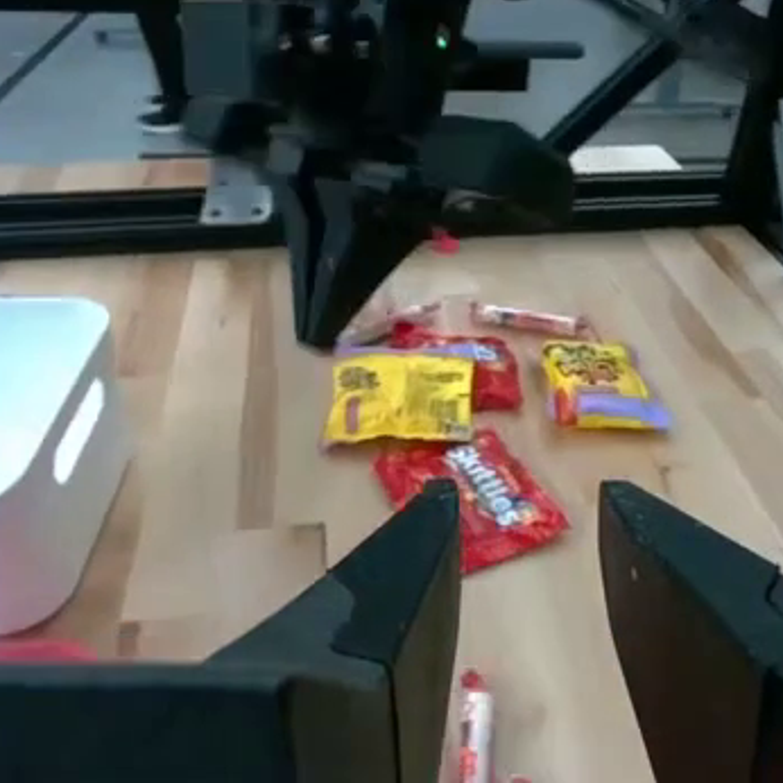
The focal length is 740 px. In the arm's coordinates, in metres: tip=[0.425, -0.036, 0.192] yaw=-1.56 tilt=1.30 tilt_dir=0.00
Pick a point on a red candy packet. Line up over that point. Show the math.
Red candy packet: pixel (512, 519)
Spot straight below the gripper: below the picture
Error right in the picture ≈ 0.020 m
Error up in the picture ≈ 0.175 m
Picture right, in the arm's axes = (cos(yaw), sin(yaw)) = (cos(-1.56), sin(-1.56)) = (0.011, -1.000)
Picture up, in the arm's axes = (-sin(yaw), cos(yaw)) = (1.000, 0.011)
Move = error right * picture right + error up * picture up = 0.020 * (0.011, -1.000) + 0.175 * (1.000, 0.011) = (0.175, -0.018) m
Target = tip + move = (0.425, -0.036) + (0.175, -0.018) = (0.600, -0.054) m
Distance to move = sqrt(0.175^2 + (-0.018)^2) = 0.176 m
Lined up to begin with (within 0.02 m)? 0.176 >= 0.02, so no
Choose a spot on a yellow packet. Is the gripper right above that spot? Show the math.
Yellow packet: pixel (401, 390)
Spot straight below the gripper: below the picture
Error right in the picture ≈ -0.040 m
Error up in the picture ≈ 0.260 m
Picture right, in the arm's axes = (cos(yaw), sin(yaw)) = (cos(-1.56), sin(-1.56)) = (0.011, -1.000)
Picture up, in the arm's axes = (-sin(yaw), cos(yaw)) = (1.000, 0.011)
Move = error right * picture right + error up * picture up = -0.040 * (0.011, -1.000) + 0.260 * (1.000, 0.011) = (0.260, 0.043) m
Target = tip + move = (0.425, -0.036) + (0.260, 0.043) = (0.685, 0.007) m
Distance to move = sqrt(0.260^2 + 0.043^2) = 0.264 m
Lined up (within 0.02 m)? 0.264 >= 0.02, so no
